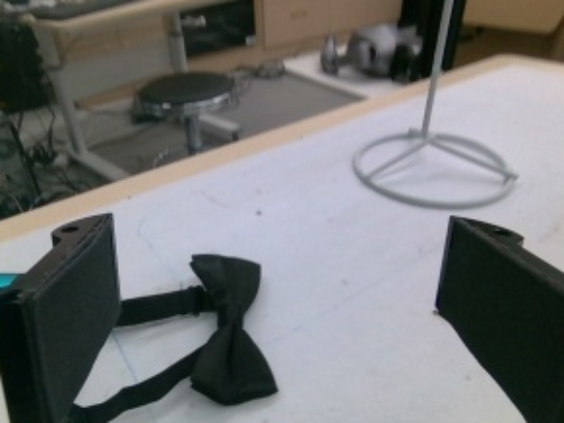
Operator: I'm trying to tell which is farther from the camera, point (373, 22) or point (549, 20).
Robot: Point (373, 22).
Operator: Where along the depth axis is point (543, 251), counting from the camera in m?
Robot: Maybe 0.31 m.
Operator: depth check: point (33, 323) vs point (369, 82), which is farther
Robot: Point (369, 82) is the more distant one.
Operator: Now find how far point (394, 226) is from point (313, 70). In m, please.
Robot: Approximately 2.59 m.
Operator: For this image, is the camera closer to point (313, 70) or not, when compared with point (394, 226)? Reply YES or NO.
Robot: NO
